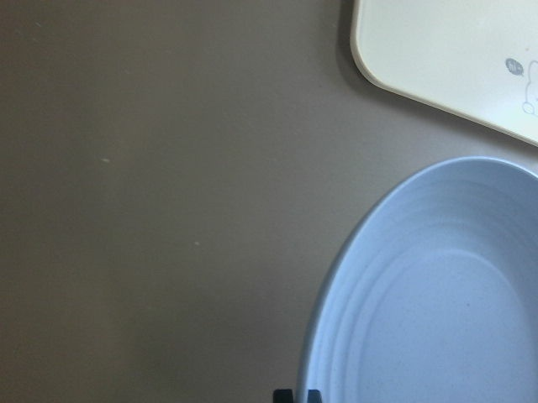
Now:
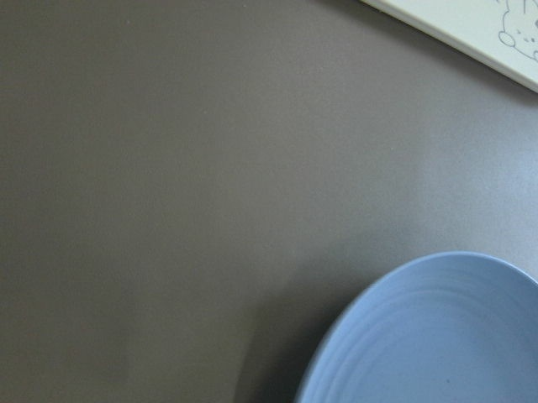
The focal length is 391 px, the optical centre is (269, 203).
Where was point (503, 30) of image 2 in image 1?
[526, 101]
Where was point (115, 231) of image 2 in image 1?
[286, 318]
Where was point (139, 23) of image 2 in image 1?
[282, 157]
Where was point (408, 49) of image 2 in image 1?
[460, 134]
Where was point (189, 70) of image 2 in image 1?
[317, 188]
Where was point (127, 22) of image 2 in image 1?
[274, 158]
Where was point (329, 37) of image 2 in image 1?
[406, 137]
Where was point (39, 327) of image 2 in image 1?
[251, 391]
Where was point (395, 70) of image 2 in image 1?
[451, 155]
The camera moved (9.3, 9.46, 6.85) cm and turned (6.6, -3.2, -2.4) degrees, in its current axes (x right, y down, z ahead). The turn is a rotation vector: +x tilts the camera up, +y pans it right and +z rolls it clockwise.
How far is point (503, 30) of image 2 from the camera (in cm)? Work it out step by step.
Same point in image 1: (526, 101)
Lens distortion: small
Without the rotation = (526, 101) rotated by (-6.6, 3.2, 2.4) degrees = (556, 156)
Shift in y = 156 - 30 = 126 px
Pixels from centre = 156 - 203 = -47 px
Depth = (focal length * move down - pixels from centre * move ahead) / shift = (391 * 9.46 - (-47) * 6.85) / 126 = (3698.86 - (-321.95)) / 126 = 4020.81 / 126 = 31.9 cm
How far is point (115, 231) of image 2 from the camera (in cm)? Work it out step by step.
Same point in image 1: (286, 318)
Lens distortion: small
Without the rotation = (286, 318) rotated by (-6.6, 3.2, 2.4) degrees = (303, 371)
Shift in x = 303 - 115 = 188 px
Pixels from centre = 303 - 269 = 34 px
Depth = (focal length * move right - pixels from centre * move ahead) / shift = (391 * 9.3 - 34 * 6.85) / 188 = (3636.3 - 232.9) / 188 = 3403.4 / 188 = 18.1 cm
